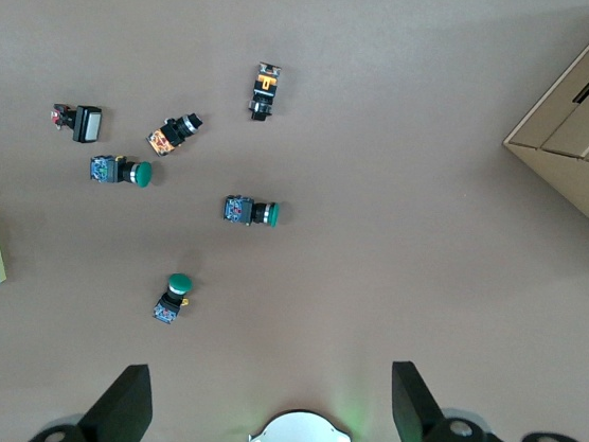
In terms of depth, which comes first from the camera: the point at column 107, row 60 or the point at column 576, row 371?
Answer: The point at column 107, row 60
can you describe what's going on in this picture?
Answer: a handful of small switch or button parts are scattered over a plain surface, seen from above. dark gripper fingers poke in at the bottom with a rounded white object between them, and part of a cardboard box shows on the right.
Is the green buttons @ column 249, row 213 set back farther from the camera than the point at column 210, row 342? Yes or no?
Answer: No
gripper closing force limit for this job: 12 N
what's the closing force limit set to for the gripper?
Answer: 12 N
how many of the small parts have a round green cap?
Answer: there are three with green caps.
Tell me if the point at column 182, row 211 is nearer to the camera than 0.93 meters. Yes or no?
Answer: Yes
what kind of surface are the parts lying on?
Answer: they're on a plain, smooth greyish-beige surface.
